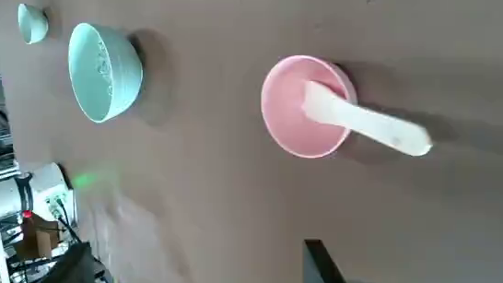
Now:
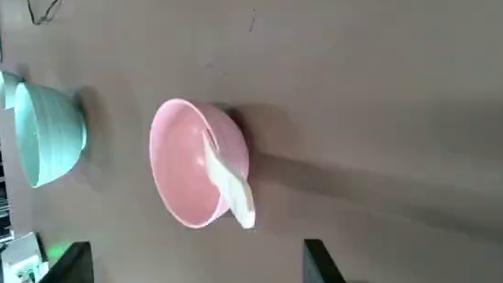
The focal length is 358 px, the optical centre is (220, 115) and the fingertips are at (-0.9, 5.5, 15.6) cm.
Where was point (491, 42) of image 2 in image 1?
out of view
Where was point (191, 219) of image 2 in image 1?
[305, 151]
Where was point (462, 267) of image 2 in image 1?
out of view
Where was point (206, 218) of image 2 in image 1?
[323, 151]
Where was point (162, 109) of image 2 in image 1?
[285, 61]
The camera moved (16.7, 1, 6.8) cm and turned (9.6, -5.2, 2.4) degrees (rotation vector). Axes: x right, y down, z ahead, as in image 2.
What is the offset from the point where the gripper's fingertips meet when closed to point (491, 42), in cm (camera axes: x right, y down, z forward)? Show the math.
Same point in image 1: out of view, so can't triangulate
Estimated depth ≈ 18.6 cm
Right of the camera = (x − centre x) × depth ÷ focal length = (491 − 220) × 18.6 ÷ 358 = 14.1 cm
Down from the camera = (y − centre y) × depth ÷ focal length = (42 − 115) × 18.6 ÷ 358 = -3.8 cm
Offset = (right, down, depth) − fingertips = (14.1, -3.8, 18.6) − (-0.9, 5.5, 15.6) = (15.0, -9.3, 3.0) cm
If I closed now, would that point be between the fingertips? no
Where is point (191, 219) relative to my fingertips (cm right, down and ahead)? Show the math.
Same point in image 1: (305, 151)
Lens distortion: small
Corrected for the turn = (305, 151) rotated by (-9.6, 5.2, -2.4) degrees = (346, 211)
Parallax in x = 346 − 191 = 155 px
Pixels from centre = 346 − 220 = 126 px
Depth = (focal length × move right − pixels from centre × move ahead) ÷ parallax = (358 × 16.7 − 126 × 6.8) ÷ 155 = (5978.6 − 856.8) ÷ 155 = 5121.8 ÷ 155 = 33.0 cm
Right of the camera = (x − centre x) × depth ÷ focal length = (191 − 220) × 33.0 ÷ 358 = -2.7 cm
Down from the camera = (y − centre y) × depth ÷ focal length = (219 − 115) × 33.0 ÷ 358 = 9.6 cm
Offset = (right, down, depth) − fingertips = (-2.7, 9.6, 33.0) − (-0.9, 5.5, 15.6) = (-1.8, 4.1, 17.4) cm
If I closed now, would that point be between the fingertips? no
